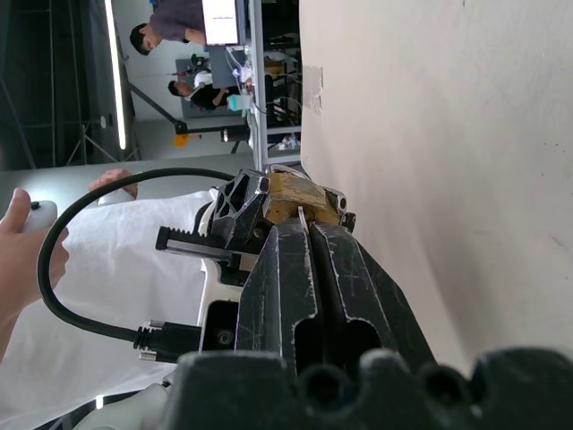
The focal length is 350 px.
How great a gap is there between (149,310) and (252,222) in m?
0.428

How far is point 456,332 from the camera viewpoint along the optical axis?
0.195 m

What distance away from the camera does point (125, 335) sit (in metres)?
0.178

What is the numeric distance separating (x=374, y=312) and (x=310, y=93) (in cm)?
46.9

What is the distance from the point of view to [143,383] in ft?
1.542

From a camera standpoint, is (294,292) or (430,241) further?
(430,241)

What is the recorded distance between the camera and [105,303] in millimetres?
502

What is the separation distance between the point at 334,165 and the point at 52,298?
30.2 cm

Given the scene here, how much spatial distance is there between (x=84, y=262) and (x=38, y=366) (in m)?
0.146

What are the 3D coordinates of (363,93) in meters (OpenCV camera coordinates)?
(0.071, -0.106, 0.307)

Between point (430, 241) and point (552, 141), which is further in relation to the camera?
point (430, 241)

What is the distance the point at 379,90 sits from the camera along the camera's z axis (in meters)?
0.273

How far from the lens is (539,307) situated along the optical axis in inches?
5.50

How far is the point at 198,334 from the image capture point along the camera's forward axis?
18.0 centimetres

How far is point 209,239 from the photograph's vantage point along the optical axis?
174 mm

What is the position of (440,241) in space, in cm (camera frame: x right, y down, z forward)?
(9.3, 1.5, 20.4)

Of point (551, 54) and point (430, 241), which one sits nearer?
point (551, 54)
